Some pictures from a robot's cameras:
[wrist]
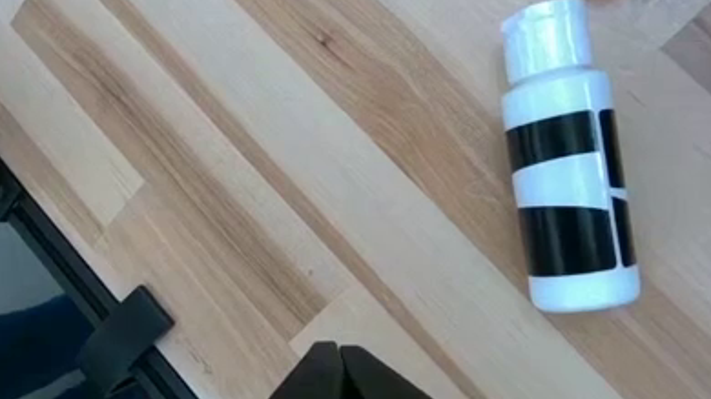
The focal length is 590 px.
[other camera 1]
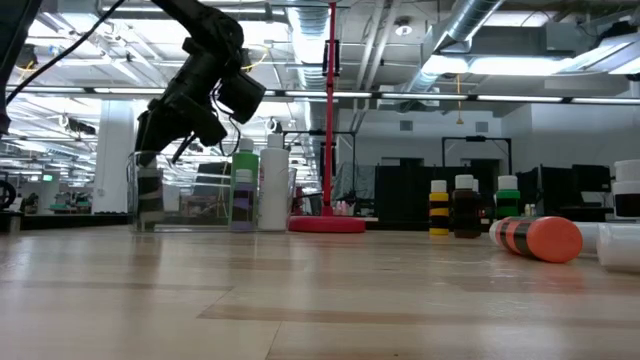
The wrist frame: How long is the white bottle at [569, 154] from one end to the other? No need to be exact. Approx. 0.10 meters.
